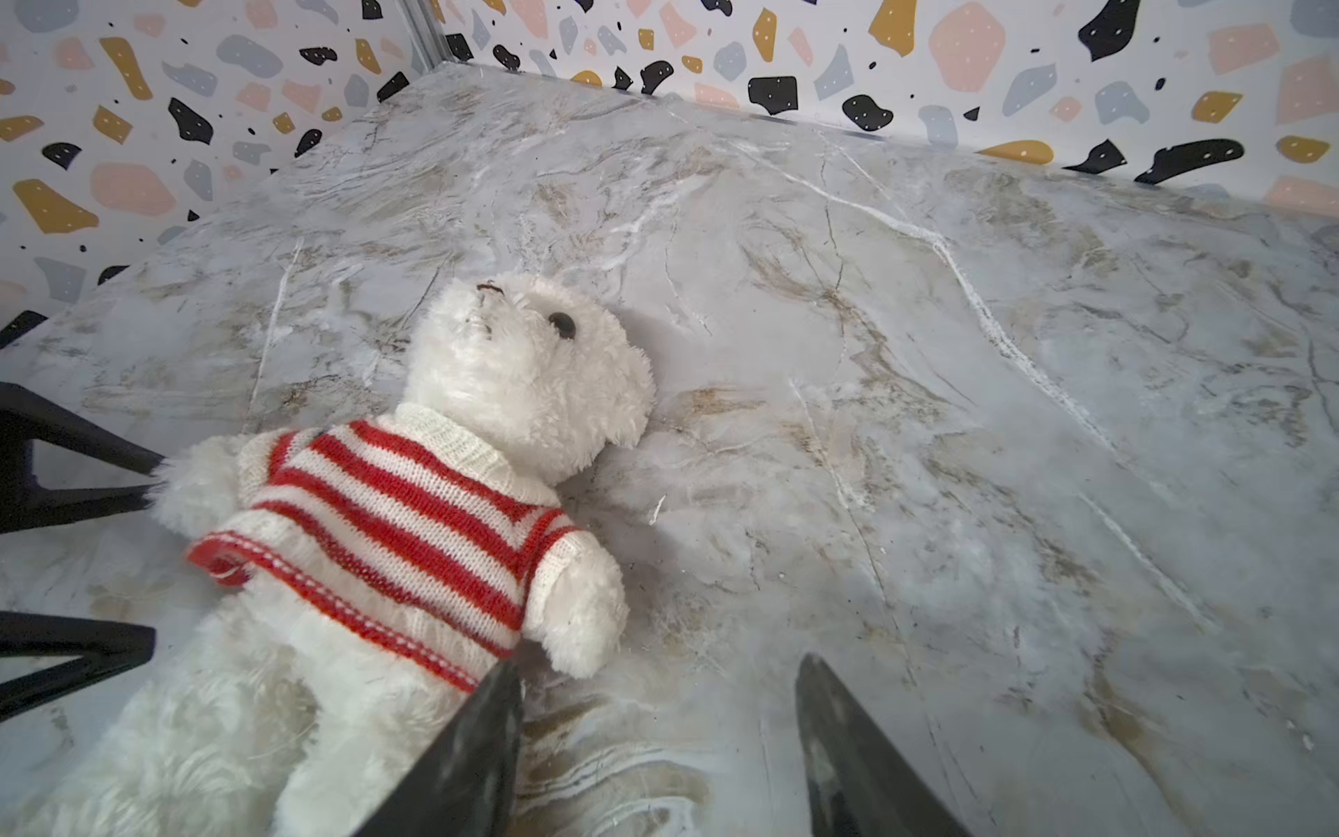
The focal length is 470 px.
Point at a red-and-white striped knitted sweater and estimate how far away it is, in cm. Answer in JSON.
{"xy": [392, 518], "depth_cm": 18.4}
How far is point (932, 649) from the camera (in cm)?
21.4
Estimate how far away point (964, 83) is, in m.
0.411
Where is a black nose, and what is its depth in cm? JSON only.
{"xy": [560, 318], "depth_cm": 24.4}
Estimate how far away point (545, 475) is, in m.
0.237
